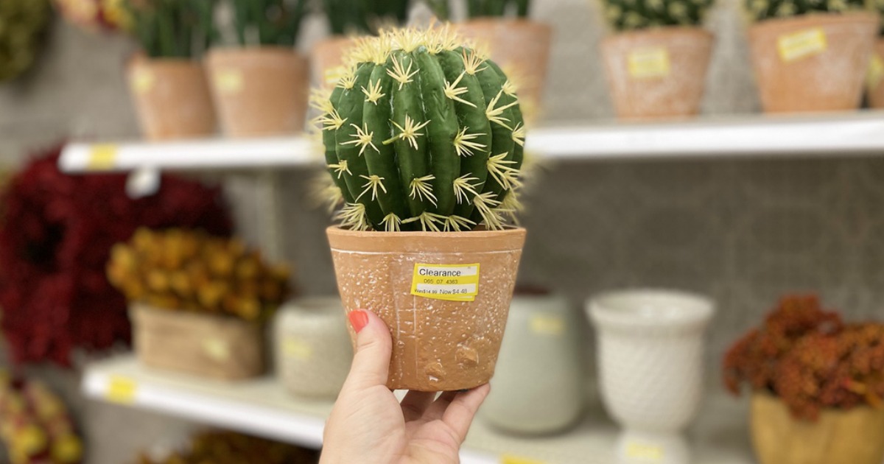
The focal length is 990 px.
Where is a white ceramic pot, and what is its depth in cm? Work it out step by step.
Location: (536, 367)
Edges: (526, 433), (549, 295)
Size in the image = √((549 − 526)² + (433 − 295)²) = 140 px
Physical size ≈ 12.9 cm
Depth = focal length × physical size ÷ size in the image = 990 × 12.9 ÷ 140 = 91.2 cm
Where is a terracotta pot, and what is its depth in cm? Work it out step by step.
Location: (432, 319)
Edges: (327, 230), (499, 342)
Size in the image = √((499 − 327)² + (342 − 230)²) = 205 px
Physical size ≈ 11.6 cm
Depth = focal length × physical size ÷ size in the image = 990 × 11.6 ÷ 205 = 56.0 cm
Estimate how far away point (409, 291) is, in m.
0.556
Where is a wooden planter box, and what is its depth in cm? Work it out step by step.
Location: (197, 343)
Edges: (133, 331), (262, 355)
Size in the image = √((262 − 133)² + (355 − 331)²) = 131 px
Physical size ≈ 15.1 cm
Depth = focal length × physical size ÷ size in the image = 990 × 15.1 ÷ 131 = 114.1 cm
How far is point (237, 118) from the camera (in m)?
1.050
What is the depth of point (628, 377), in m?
0.850
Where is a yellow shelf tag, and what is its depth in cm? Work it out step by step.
Location: (446, 282)
Edges: (411, 280), (478, 282)
Size in the image = √((478 − 411)² + (282 − 280)²) = 67 px
Physical size ≈ 3.7 cm
Depth = focal length × physical size ÷ size in the image = 990 × 3.7 ÷ 67 = 54.7 cm
